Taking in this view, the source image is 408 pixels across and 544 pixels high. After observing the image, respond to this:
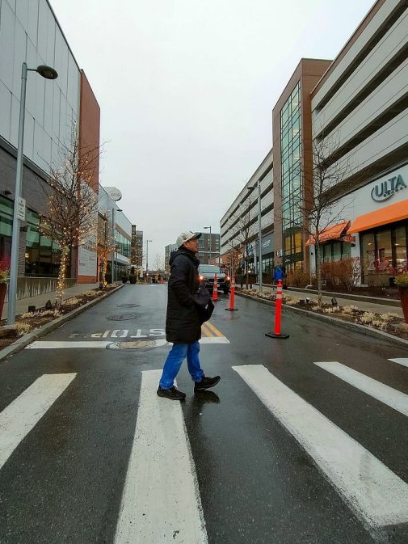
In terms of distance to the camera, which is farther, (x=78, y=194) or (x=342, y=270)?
(x=342, y=270)

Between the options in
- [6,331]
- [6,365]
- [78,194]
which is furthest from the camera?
[78,194]

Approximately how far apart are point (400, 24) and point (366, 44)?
3.81 metres

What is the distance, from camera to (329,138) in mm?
25339

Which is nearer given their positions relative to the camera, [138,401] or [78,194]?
[138,401]

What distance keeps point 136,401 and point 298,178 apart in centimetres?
3185

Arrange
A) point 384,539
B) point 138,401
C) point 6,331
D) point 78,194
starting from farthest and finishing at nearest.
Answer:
1. point 78,194
2. point 6,331
3. point 138,401
4. point 384,539

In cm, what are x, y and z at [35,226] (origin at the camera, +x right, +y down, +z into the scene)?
(-1015, -273, 1874)

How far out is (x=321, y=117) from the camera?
27.9 m

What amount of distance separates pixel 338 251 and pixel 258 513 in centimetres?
2465

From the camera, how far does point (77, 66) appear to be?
26.6 meters

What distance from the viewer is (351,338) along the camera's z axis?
745cm

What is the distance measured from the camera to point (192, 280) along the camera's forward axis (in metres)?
3.93

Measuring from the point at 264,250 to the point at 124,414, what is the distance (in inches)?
1718

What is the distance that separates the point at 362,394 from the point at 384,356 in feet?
7.76

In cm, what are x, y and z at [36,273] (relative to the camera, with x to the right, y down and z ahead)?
(-1015, 9, 1898)

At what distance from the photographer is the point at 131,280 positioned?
139ft

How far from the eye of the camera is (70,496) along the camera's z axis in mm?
2103

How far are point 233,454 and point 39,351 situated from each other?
4.83 metres

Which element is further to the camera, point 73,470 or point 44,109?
point 44,109

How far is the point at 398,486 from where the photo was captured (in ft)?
7.27

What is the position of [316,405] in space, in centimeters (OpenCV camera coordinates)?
(128, 151, 358)

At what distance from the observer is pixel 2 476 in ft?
7.56
